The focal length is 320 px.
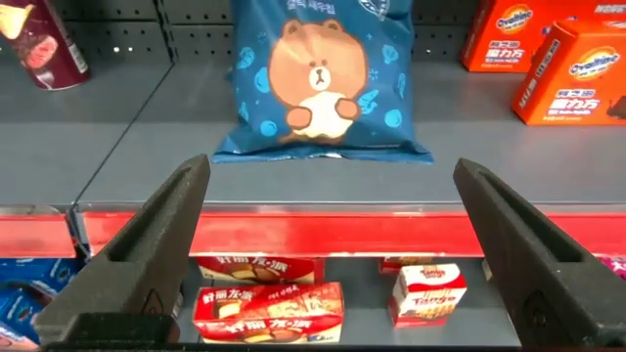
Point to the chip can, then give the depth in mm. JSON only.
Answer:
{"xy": [44, 44], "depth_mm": 379}

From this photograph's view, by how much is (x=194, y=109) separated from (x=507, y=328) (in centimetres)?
69.1

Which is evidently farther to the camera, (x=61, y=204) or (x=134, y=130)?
(x=134, y=130)

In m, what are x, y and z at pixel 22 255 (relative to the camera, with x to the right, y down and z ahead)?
(-0.257, 0.071, 0.283)

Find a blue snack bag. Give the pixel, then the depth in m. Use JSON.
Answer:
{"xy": [318, 79], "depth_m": 0.275}

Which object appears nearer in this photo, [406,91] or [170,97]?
[406,91]

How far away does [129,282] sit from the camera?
0.07 metres

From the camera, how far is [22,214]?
0.27 m

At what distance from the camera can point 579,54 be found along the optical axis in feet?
1.03

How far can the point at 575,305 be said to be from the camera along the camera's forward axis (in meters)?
0.07

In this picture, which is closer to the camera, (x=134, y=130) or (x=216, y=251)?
(x=216, y=251)

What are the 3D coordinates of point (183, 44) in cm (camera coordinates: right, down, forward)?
(-18.6, -19.2, 46.4)

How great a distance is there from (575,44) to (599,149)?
11.9 centimetres

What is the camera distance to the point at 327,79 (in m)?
0.28

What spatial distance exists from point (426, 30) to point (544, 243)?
1.515ft

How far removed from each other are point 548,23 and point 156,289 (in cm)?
55.6

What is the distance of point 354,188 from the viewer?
297mm

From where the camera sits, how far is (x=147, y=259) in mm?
77

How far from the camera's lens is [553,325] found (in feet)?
0.24
